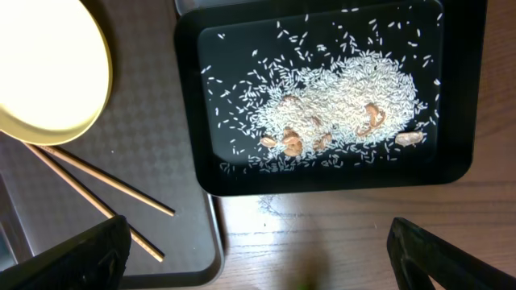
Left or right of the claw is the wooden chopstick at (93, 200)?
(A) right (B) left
(B) left
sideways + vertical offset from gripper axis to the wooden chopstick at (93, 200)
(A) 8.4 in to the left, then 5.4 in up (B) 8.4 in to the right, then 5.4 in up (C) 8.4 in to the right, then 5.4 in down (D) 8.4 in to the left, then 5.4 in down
(D) 8.4 in to the left, then 5.4 in down
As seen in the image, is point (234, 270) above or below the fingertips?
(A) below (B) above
(A) below
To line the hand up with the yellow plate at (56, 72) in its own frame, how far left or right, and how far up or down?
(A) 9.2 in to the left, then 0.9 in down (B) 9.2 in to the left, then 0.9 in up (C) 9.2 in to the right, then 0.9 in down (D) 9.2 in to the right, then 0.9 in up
(B) 9.2 in to the left, then 0.9 in up
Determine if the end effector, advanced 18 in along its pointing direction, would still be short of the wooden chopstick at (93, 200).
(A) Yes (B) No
(B) No
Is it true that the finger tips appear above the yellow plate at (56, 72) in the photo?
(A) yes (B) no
(B) no
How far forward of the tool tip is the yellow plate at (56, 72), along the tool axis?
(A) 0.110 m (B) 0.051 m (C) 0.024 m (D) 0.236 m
(D) 0.236 m
